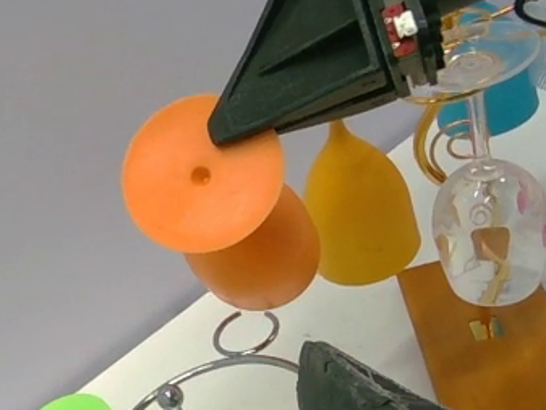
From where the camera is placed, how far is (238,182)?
1.038ft

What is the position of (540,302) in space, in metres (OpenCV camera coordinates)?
(0.240, 0.092, 0.708)

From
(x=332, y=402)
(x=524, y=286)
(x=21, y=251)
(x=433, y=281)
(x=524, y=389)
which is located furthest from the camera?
(x=433, y=281)

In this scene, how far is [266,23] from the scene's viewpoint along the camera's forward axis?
12.24 inches

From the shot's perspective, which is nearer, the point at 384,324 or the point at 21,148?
the point at 21,148

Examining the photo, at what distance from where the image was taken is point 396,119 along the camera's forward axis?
3.320 ft

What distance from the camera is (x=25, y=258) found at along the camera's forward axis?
2.340 ft

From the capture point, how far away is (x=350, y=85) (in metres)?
0.297

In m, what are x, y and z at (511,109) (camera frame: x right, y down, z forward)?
(0.189, -0.076, 0.642)

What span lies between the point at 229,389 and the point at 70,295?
0.677 feet

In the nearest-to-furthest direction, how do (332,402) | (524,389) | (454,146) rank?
(332,402) < (454,146) < (524,389)

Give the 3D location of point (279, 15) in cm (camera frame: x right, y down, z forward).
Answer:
(0.1, -7.9, 31.2)

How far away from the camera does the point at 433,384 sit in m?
0.665

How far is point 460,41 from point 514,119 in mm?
219

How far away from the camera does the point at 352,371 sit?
4.78 inches

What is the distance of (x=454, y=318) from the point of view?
0.716m

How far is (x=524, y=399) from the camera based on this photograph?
627mm

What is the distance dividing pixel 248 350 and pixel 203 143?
48.7 centimetres

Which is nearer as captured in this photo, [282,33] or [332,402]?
[332,402]

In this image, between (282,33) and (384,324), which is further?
(384,324)

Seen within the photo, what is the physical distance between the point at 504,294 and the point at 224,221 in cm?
26.5

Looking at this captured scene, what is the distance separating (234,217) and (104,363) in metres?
0.580

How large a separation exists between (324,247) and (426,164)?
0.106 m
